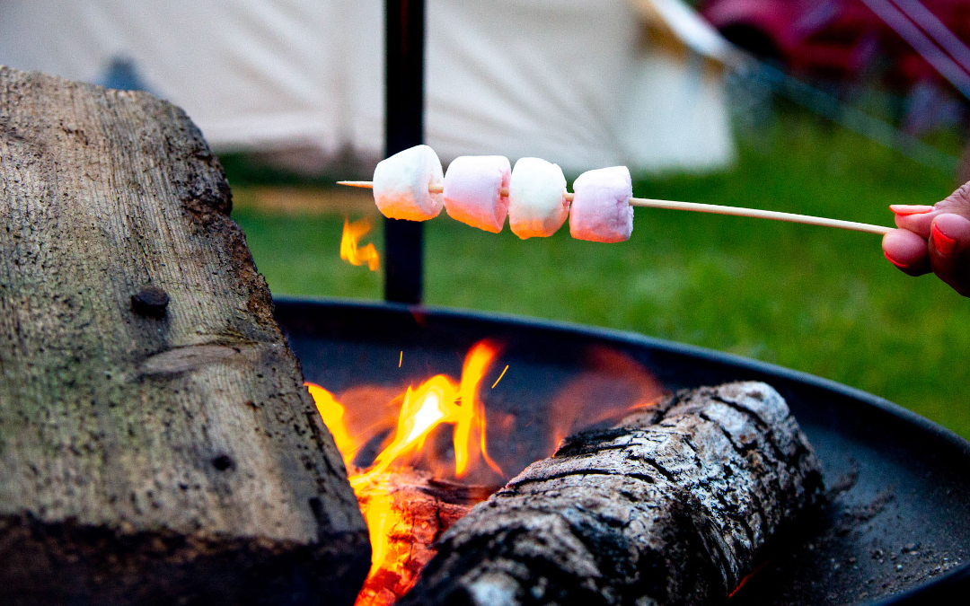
- Do you know how wide the marshmallow at [536, 197] is (centimetres)? Tell me briefly.
- I'd estimate 2.3 centimeters.
- Looking at this photo, what's the depth of the wooden skewer (centimetres)? Tell me briefly.
- The wooden skewer sits about 42.0 centimeters away.
- The marshmallow at [536, 197] — depth (centimetres)? Tell me briefly.
- Somewhere near 43.4 centimeters.
